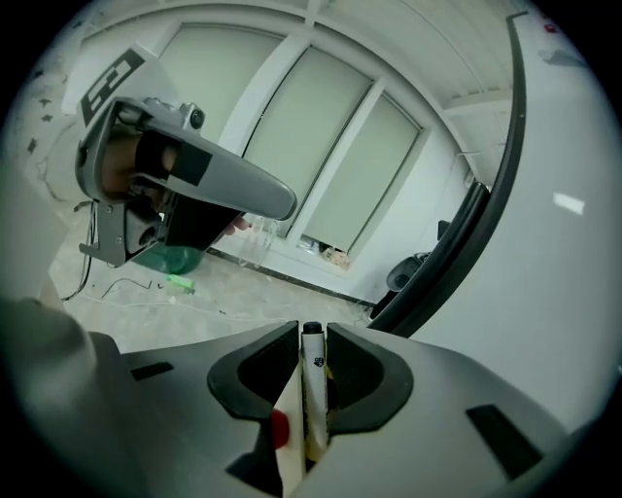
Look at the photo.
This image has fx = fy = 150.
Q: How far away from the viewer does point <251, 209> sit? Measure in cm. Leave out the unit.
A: 7.8
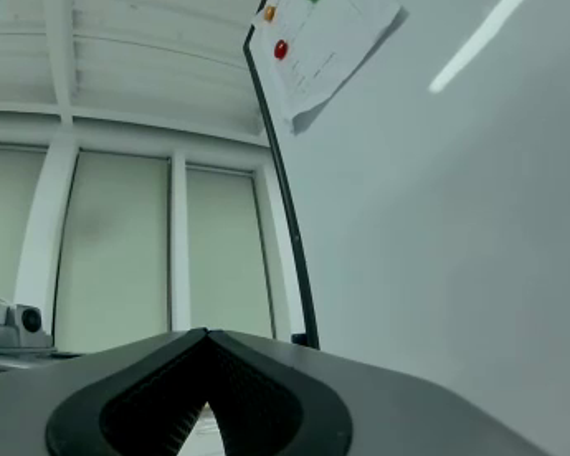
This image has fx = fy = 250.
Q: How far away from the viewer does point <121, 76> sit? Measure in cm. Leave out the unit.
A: 140.9
